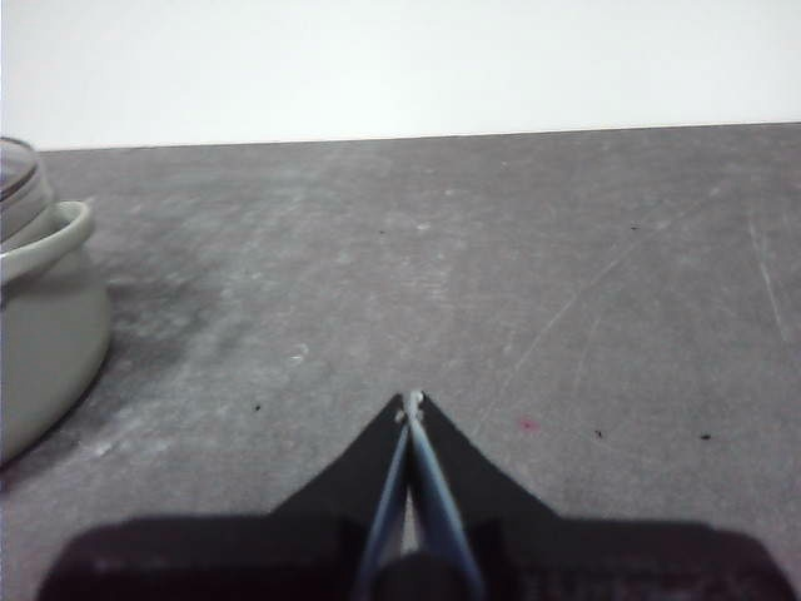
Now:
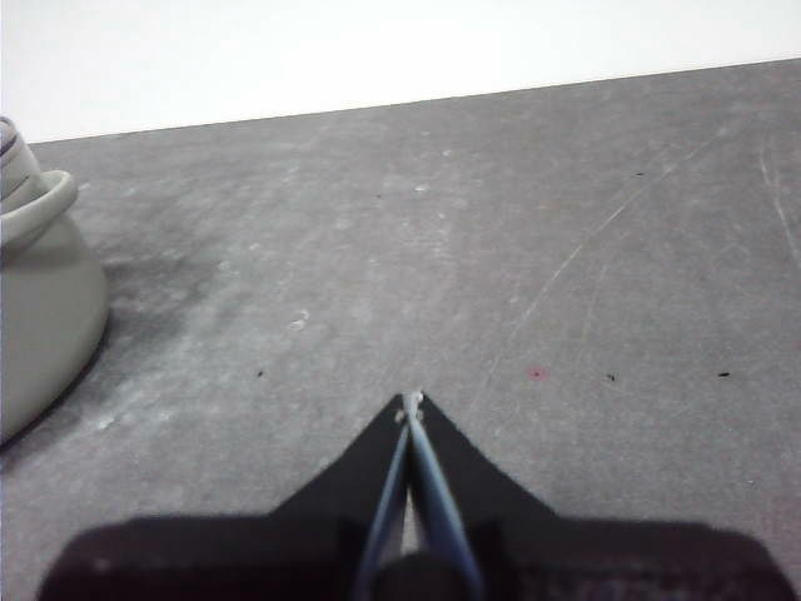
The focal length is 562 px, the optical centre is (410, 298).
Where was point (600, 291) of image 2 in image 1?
[591, 344]
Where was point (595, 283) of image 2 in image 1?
[586, 336]
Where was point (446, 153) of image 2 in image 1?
[448, 192]
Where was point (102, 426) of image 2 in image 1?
[99, 453]
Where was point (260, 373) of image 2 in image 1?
[258, 407]
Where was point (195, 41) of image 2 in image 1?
[209, 66]
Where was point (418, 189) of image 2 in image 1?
[419, 228]
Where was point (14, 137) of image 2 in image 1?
[35, 165]
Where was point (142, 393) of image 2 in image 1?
[140, 421]
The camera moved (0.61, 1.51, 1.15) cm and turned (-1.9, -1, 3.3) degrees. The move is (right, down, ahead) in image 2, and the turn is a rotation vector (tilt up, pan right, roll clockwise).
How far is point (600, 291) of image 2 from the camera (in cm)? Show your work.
In image 1: (591, 344)
Lens distortion: small
With the camera's turn undone = (591, 344) rotated by (1.9, 1, -3.3) degrees = (603, 315)
Shift in y = 315 - 291 = 24 px
Pixels from centre = 315 - 298 = 17 px
Depth = (focal length * move down - pixels from centre * move ahead) / shift = (562 * 1.51 - 17 * 1.15) / 24 = (848.62 - 19.55) / 24 = 829.07 / 24 = 34.5 cm
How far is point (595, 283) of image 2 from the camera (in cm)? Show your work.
In image 1: (586, 336)
Lens distortion: small
With the camera's turn undone = (586, 336) rotated by (1.9, 1, -3.3) degrees = (598, 307)
Shift in y = 307 - 283 = 24 px
Pixels from centre = 307 - 298 = 9 px
Depth = (focal length * move down - pixels from centre * move ahead) / shift = (562 * 1.51 - 9 * 1.15) / 24 = (848.62 - 10.35) / 24 = 838.27 / 24 = 34.9 cm
